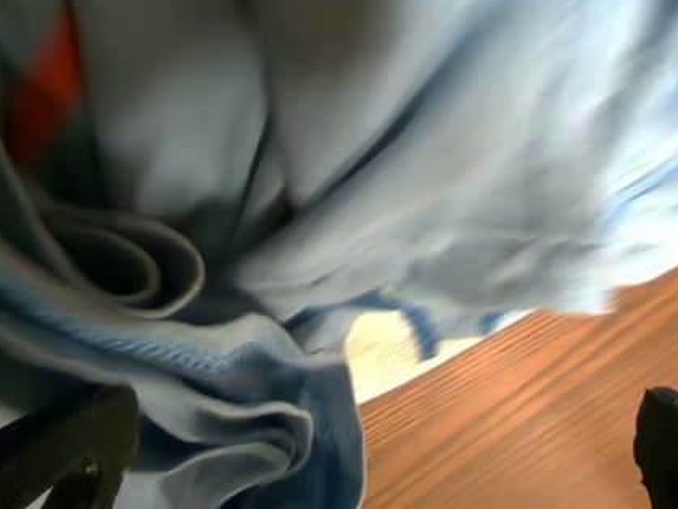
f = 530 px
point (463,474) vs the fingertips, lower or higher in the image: lower
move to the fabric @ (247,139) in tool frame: 2.7 cm to the left; 4.2 cm up; 2.7 cm forward
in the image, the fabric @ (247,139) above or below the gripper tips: above
